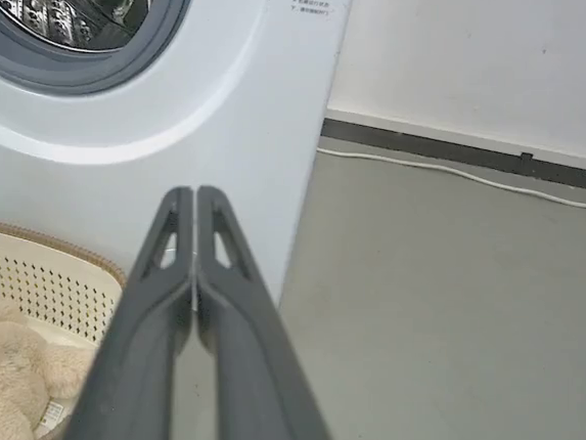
Operator: Check which of the spot at pixel 319,85 and the spot at pixel 400,351 is farther from the camera. Tell me briefly.
Robot: I think the spot at pixel 400,351.
Operator: Can you tell me which is farther away, the spot at pixel 351,421 or the spot at pixel 260,31? Tell me briefly.
Robot: Farther: the spot at pixel 351,421
Operator: Which is the far one, the spot at pixel 200,6 or the spot at pixel 364,115? Tell me briefly.
Robot: The spot at pixel 364,115 is deeper.
